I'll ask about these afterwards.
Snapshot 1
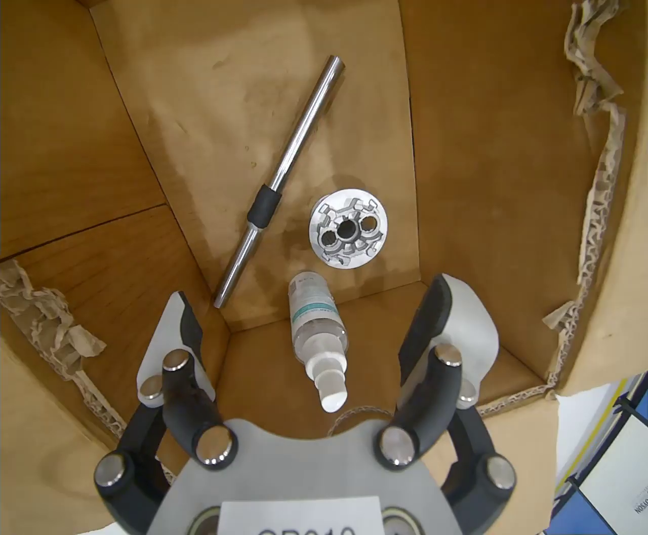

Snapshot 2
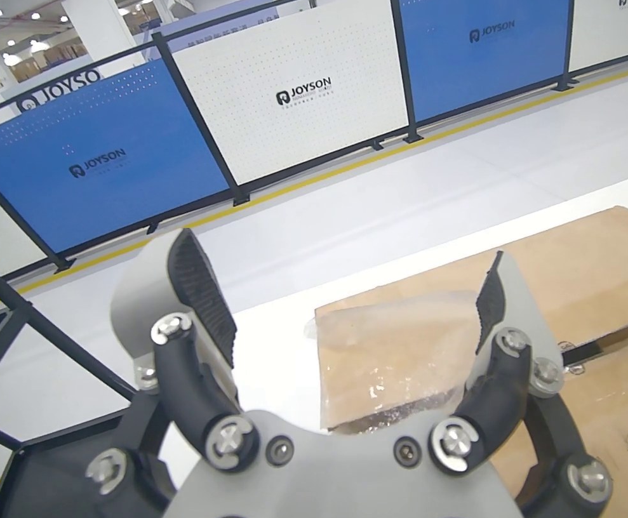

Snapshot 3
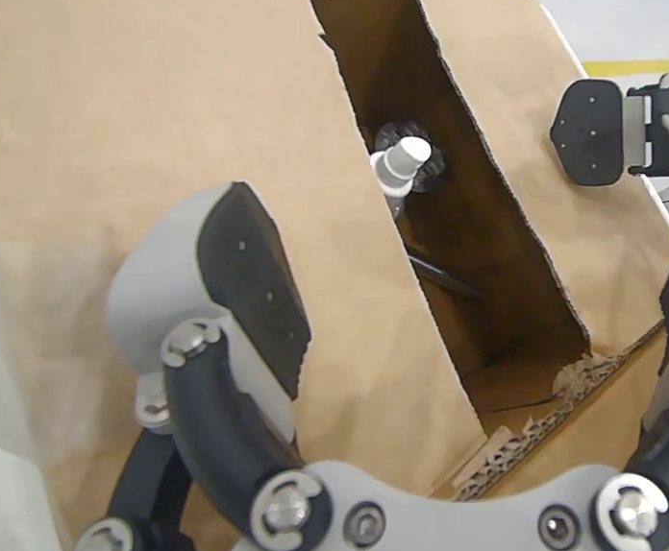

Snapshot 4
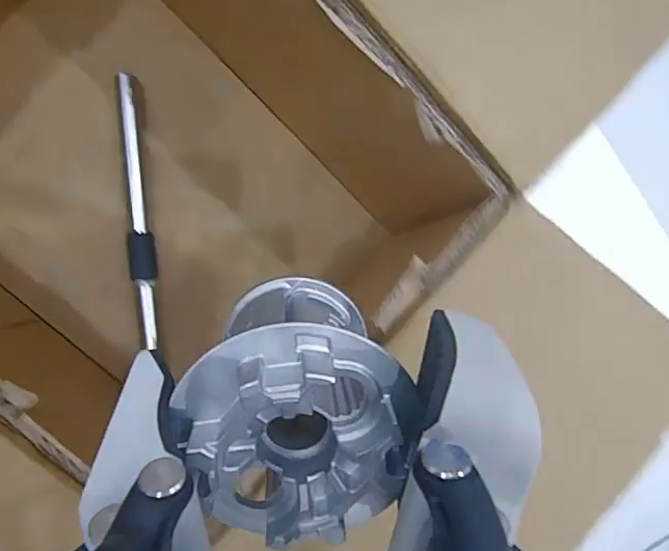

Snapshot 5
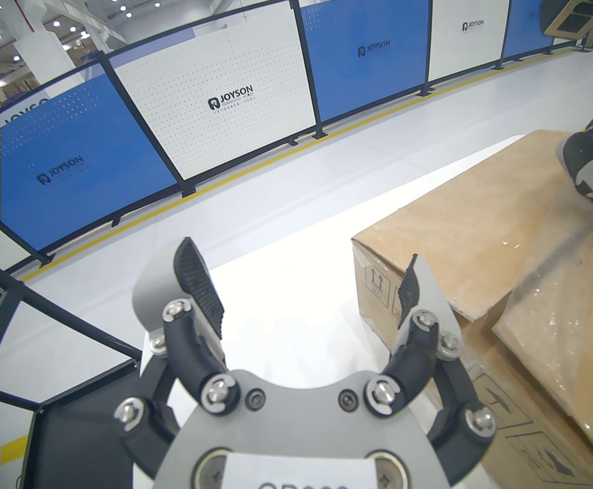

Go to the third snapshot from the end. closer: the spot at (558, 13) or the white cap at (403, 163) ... the white cap at (403, 163)
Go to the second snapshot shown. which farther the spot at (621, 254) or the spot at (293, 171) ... the spot at (293, 171)
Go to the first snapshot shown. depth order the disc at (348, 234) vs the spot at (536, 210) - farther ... the disc at (348, 234)
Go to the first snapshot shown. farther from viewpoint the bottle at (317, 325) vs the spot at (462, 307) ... the bottle at (317, 325)
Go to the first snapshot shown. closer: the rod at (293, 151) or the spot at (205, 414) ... the spot at (205, 414)
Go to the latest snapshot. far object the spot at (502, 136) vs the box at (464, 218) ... the spot at (502, 136)
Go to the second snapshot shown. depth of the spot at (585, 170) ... 144.2 cm
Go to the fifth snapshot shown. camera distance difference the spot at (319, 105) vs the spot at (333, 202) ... 70.8 cm
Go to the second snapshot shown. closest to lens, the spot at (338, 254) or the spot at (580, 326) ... the spot at (580, 326)
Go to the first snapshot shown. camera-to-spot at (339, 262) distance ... 21.4 cm
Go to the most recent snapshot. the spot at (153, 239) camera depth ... 175.1 cm
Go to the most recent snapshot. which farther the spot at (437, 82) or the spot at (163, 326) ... the spot at (437, 82)
